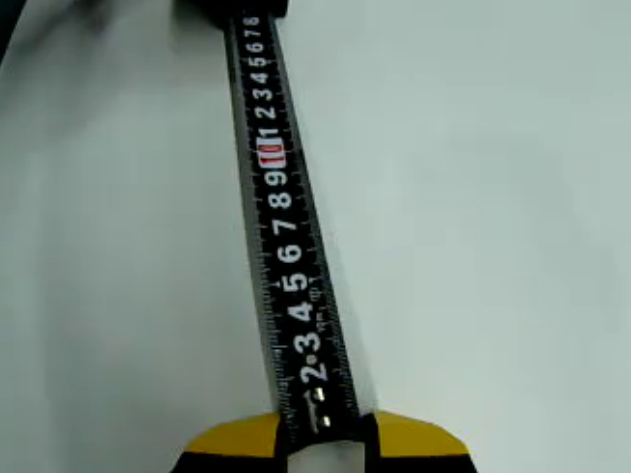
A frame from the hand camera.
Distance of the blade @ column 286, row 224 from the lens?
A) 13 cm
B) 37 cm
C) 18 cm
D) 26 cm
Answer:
A
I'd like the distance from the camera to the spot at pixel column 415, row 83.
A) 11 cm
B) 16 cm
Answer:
B
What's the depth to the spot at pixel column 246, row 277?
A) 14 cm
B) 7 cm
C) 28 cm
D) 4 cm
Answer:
A
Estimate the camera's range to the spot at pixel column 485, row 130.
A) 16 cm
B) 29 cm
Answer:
A
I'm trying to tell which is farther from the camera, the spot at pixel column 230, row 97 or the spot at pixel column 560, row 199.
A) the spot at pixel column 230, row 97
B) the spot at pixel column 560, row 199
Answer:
A
